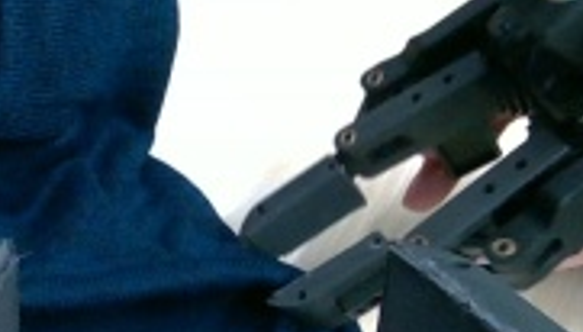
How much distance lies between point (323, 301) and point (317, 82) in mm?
159

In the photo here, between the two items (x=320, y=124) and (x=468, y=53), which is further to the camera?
(x=320, y=124)

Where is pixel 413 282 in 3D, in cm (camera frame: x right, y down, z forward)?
(1.6, 1.6, 9.8)

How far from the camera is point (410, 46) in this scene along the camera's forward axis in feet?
0.79

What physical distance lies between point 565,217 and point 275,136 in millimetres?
147

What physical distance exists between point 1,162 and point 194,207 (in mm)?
73

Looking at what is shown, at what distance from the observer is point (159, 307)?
22.9 centimetres

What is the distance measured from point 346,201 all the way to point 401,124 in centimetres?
3.0

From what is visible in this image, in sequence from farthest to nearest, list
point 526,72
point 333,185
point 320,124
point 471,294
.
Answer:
point 320,124 → point 333,185 → point 526,72 → point 471,294

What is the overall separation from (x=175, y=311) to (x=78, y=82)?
8.5 cm

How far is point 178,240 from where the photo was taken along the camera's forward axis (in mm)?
250

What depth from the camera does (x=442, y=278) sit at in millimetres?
93

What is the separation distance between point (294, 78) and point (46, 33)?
5.88 inches

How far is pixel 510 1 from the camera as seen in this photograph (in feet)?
0.67

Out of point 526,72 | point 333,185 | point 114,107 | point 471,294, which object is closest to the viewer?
point 471,294

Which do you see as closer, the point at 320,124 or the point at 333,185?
the point at 333,185

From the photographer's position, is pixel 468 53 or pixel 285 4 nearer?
pixel 468 53

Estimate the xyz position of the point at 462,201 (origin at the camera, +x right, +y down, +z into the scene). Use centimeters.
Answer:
(4.5, 1.0, 20.4)

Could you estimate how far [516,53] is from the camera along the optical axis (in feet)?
0.72

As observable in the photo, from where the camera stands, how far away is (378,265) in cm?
21.0

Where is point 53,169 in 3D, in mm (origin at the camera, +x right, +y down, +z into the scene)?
(-85, 0, 243)

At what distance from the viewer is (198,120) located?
0.31 m

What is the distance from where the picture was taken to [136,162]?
266 millimetres
